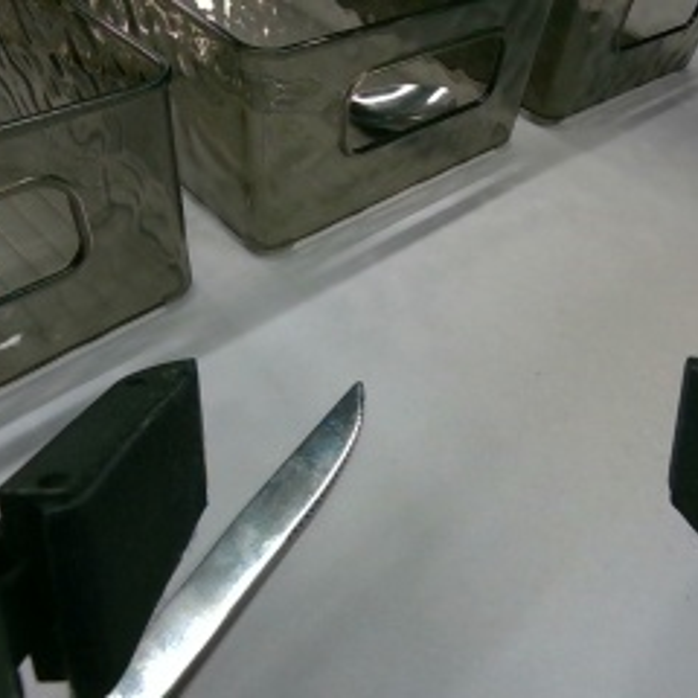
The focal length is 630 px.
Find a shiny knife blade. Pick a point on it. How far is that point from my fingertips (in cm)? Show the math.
Where the fingertips would meet: pixel (443, 391), depth ~ 11.4 cm
Shiny knife blade: pixel (199, 612), depth ~ 14.9 cm
Forward = object depth - fingertip depth = 14.9 - 11.4 = 3.5 cm
Right of the fingertips ~ -5.5 cm
Down from the fingertips ~ 5.5 cm
Distance = sqrt(forward**2 + right**2 + down**2) = sqrt(3.5**2 + (-5.5)**2 + 5.5**2) = 8.5 cm
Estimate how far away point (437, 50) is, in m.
0.22
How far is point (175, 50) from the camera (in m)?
0.20
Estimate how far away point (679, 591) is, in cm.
16.8
